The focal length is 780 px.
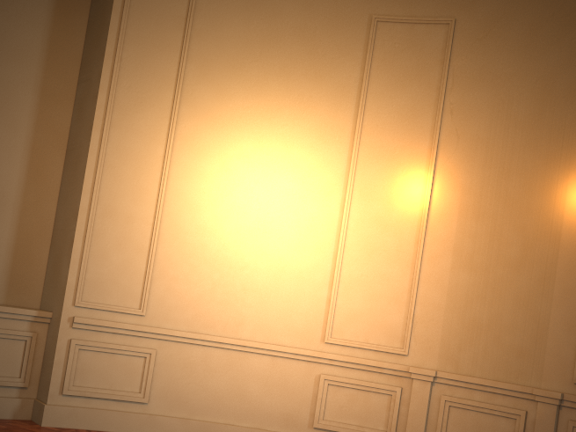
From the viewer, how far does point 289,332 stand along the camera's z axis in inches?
256

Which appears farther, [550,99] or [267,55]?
[267,55]

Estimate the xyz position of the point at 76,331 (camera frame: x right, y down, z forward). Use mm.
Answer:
(-1700, 926, 6254)

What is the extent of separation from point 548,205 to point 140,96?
3387 millimetres

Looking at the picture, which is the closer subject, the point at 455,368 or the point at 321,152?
the point at 455,368

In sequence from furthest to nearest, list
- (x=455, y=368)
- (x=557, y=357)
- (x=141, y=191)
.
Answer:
(x=141, y=191) > (x=455, y=368) > (x=557, y=357)

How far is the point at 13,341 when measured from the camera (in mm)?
6244

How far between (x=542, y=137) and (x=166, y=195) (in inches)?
120

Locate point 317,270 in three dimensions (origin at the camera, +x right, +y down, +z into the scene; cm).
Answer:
(25, 46, 656)

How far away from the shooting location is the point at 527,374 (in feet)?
18.7

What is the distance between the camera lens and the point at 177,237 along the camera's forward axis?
656 centimetres

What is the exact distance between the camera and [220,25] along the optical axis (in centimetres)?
681

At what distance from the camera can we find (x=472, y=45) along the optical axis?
6486 mm

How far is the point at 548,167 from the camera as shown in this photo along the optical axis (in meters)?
5.95

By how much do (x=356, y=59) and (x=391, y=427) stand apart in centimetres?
310

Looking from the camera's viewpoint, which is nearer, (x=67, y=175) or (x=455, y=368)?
(x=455, y=368)

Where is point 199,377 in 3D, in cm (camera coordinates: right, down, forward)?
(-74, 135, 647)

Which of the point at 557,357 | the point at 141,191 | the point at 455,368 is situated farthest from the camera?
the point at 141,191

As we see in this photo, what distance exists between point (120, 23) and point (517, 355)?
13.5ft

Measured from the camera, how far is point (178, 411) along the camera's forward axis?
6.42 m

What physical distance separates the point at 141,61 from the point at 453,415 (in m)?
3.83

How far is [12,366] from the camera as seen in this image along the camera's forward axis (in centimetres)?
624

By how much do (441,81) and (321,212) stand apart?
147 cm
